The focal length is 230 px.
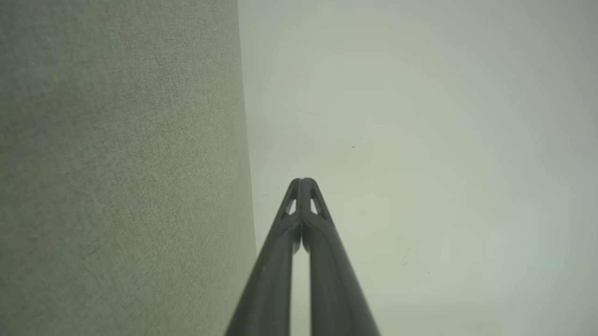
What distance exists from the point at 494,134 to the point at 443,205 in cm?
22.2

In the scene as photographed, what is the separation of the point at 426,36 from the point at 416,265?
2.198ft

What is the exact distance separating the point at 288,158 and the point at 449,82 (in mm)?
424

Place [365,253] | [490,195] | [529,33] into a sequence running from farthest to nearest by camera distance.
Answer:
[365,253]
[490,195]
[529,33]

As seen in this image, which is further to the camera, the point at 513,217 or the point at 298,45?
the point at 513,217

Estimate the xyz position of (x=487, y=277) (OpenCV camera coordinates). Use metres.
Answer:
(0.627, 0.388, 0.719)

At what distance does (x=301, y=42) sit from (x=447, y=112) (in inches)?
14.79

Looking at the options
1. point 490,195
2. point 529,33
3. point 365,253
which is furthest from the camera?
point 365,253

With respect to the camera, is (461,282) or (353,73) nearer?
(353,73)

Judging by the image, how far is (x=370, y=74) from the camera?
20.39 inches

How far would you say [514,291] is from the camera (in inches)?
28.65

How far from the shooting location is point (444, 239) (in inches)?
26.51

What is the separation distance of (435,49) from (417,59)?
1.49 inches

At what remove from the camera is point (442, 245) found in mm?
685

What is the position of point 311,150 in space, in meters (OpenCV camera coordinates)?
(0.038, -0.027, 0.618)

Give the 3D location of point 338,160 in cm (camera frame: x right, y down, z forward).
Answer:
(11.3, -0.1, 62.2)

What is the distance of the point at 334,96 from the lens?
548 mm

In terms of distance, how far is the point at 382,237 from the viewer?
694 millimetres

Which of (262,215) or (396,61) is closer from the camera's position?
(396,61)

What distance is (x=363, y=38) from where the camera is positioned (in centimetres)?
48.6

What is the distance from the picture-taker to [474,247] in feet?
2.208

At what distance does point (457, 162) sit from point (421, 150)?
0.098 metres

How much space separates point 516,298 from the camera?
2.429 ft
